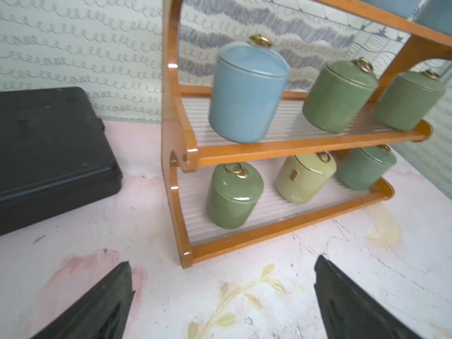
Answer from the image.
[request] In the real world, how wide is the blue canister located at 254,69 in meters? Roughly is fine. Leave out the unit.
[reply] 0.07
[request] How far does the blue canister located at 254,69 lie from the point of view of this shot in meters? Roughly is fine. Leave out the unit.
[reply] 0.16
